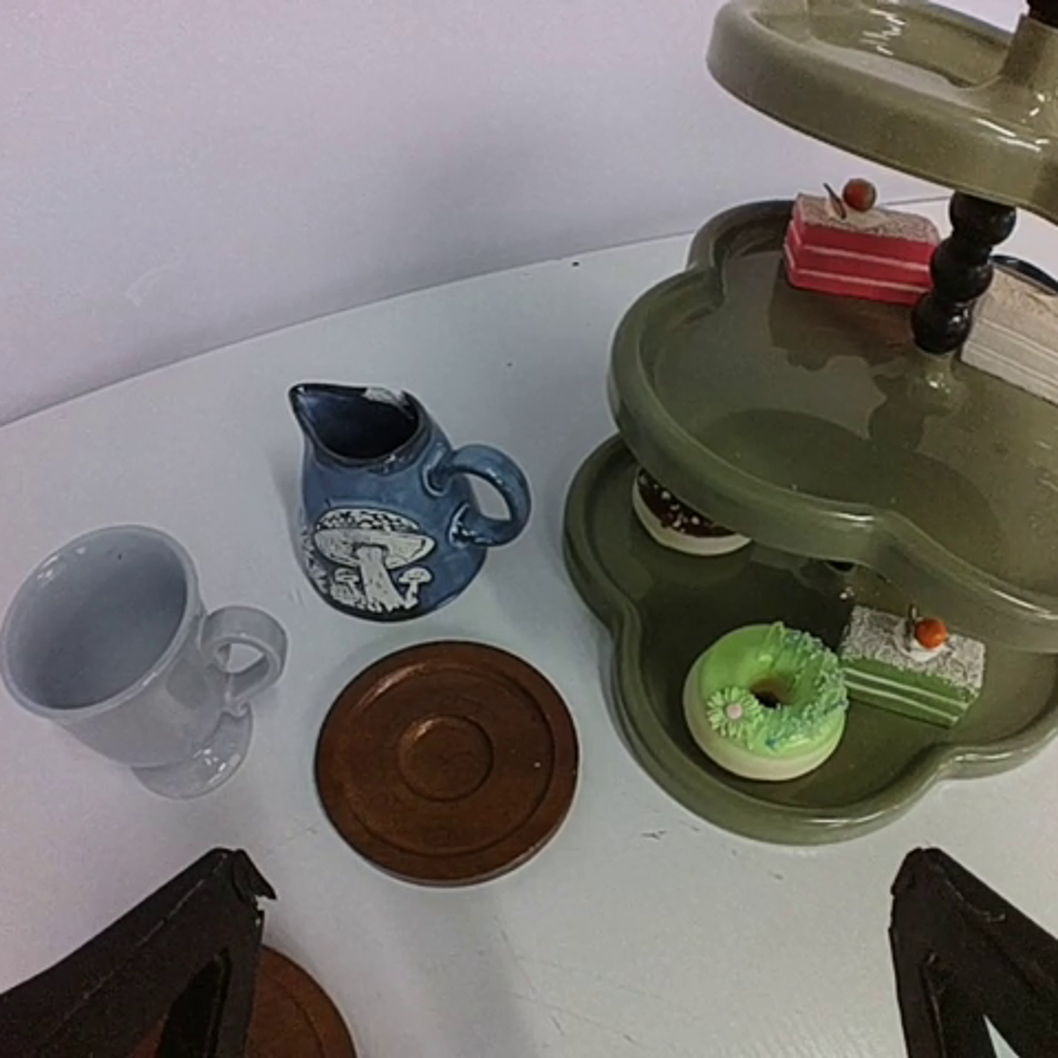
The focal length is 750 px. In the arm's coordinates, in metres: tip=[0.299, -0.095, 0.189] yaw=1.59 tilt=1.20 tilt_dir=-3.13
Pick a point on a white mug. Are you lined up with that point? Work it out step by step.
White mug: pixel (113, 655)
Spot straight below the gripper: (566, 1020)
Gap right in the image ≈ -0.193 m
Gap up in the image ≈ 0.119 m
Image right, in the arm's axes = (cos(yaw), sin(yaw)) = (cos(1.59), sin(1.59)) = (-0.019, 1.000)
Image up, in the arm's axes = (-sin(yaw), cos(yaw)) = (-1.000, -0.019)
Move = gap right * image right + gap up * image up = -0.193 * (-0.019, 1.000) + 0.119 * (-1.000, -0.019) = (-0.115, -0.195) m
Target = tip + move = (0.299, -0.095) + (-0.115, -0.195) = (0.184, -0.290) m
Distance to move = sqrt((-0.115)^2 + (-0.195)^2) = 0.226 m
Lined up (within 0.02 m)? 0.226 >= 0.02, so no
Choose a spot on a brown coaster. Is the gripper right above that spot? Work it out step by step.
Brown coaster: pixel (448, 748)
Spot straight below the gripper: (566, 1020)
Gap right in the image ≈ -0.050 m
Gap up in the image ≈ 0.110 m
Image right, in the arm's axes = (cos(yaw), sin(yaw)) = (cos(1.59), sin(1.59)) = (-0.019, 1.000)
Image up, in the arm's axes = (-sin(yaw), cos(yaw)) = (-1.000, -0.019)
Move = gap right * image right + gap up * image up = -0.050 * (-0.019, 1.000) + 0.110 * (-1.000, -0.019) = (-0.109, -0.052) m
Target = tip + move = (0.299, -0.095) + (-0.109, -0.052) = (0.190, -0.147) m
Distance to move = sqrt((-0.109)^2 + (-0.052)^2) = 0.121 m
Lined up (within 0.02 m)? 0.121 >= 0.02, so no
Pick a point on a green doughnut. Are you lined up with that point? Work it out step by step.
Green doughnut: pixel (765, 693)
Spot straight below the gripper: (566, 1020)
Gap right in the image ≈ 0.083 m
Gap up in the image ≈ 0.129 m
Image right, in the arm's axes = (cos(yaw), sin(yaw)) = (cos(1.59), sin(1.59)) = (-0.019, 1.000)
Image up, in the arm's axes = (-sin(yaw), cos(yaw)) = (-1.000, -0.019)
Move = gap right * image right + gap up * image up = 0.083 * (-0.019, 1.000) + 0.129 * (-1.000, -0.019) = (-0.131, 0.081) m
Target = tip + move = (0.299, -0.095) + (-0.131, 0.081) = (0.168, -0.014) m
Distance to move = sqrt((-0.131)^2 + 0.081^2) = 0.154 m
Lined up (within 0.02 m)? 0.154 >= 0.02, so no
